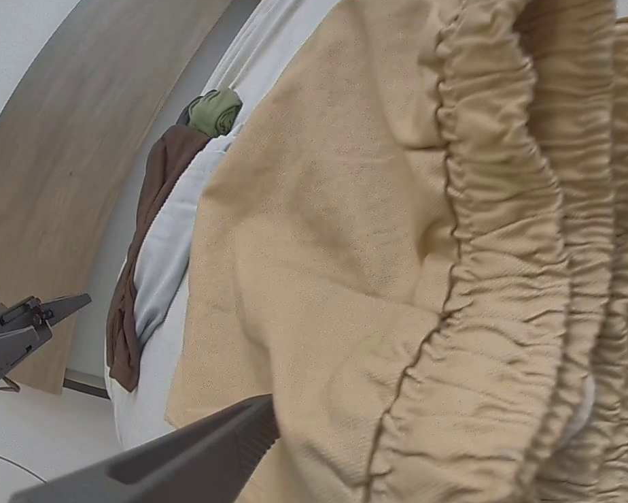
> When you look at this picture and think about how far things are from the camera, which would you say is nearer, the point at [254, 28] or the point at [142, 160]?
the point at [254, 28]
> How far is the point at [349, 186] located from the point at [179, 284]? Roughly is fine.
38 centimeters
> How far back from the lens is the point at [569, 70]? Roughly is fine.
5 centimeters
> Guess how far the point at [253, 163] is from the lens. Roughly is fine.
16 centimeters
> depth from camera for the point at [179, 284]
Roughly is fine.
45 centimeters
